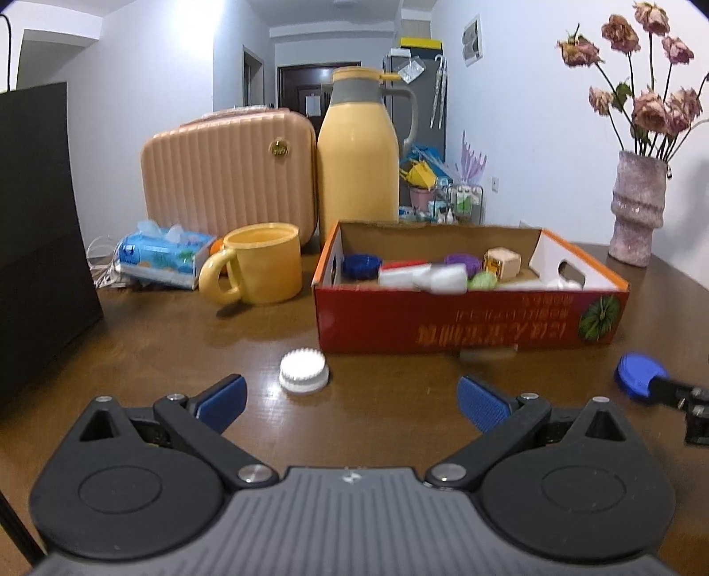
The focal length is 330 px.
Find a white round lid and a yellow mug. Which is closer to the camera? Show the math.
White round lid: pixel (304, 368), depth ≈ 25.9 cm
Yellow mug: pixel (259, 254), depth ≈ 36.4 cm
Depths: 25.9 < 36.4
Closer: white round lid
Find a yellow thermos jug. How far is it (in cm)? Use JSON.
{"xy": [358, 146], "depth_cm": 47.2}
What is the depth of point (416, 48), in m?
2.456
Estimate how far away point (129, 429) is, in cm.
6.7
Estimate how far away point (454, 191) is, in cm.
192.9
